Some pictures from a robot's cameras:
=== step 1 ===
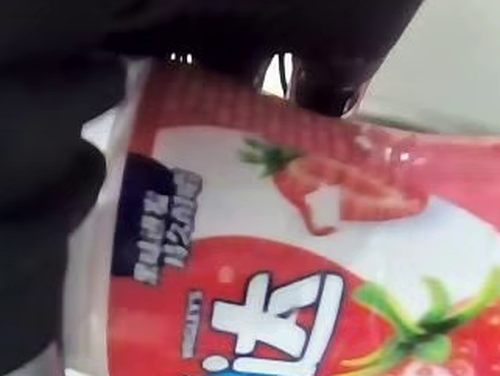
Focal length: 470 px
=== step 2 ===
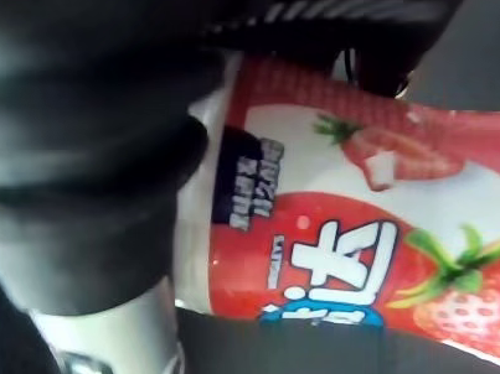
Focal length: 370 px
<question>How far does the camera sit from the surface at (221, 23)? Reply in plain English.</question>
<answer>Around 2.7 inches.</answer>
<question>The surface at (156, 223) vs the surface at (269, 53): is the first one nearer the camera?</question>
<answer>yes</answer>
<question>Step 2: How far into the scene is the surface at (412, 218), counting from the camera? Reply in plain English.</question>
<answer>Looks like 3.0 inches.</answer>
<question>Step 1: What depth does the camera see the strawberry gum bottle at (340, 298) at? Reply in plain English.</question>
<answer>3.3 inches, roughly.</answer>
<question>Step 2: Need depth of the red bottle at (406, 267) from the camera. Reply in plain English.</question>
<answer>It's about 3.1 inches away.</answer>
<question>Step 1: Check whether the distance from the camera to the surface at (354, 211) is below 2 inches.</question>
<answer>no</answer>
